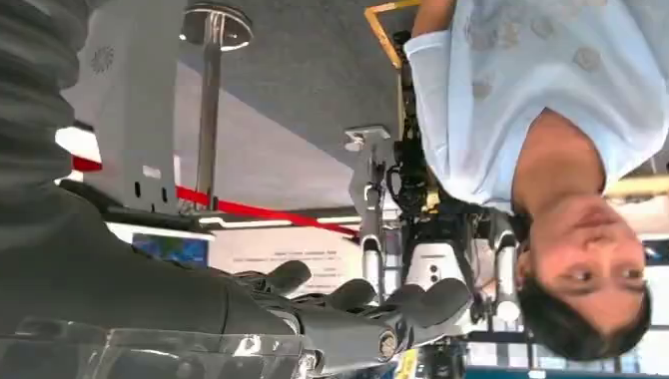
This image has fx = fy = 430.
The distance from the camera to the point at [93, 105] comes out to 4.4 feet.
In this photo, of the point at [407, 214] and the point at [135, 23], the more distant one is the point at [407, 214].
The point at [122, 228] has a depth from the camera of 3.9 feet.
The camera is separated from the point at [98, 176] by 4.2 feet.
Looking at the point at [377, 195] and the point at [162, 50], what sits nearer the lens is the point at [162, 50].
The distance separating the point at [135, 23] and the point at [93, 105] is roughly 0.9 feet.
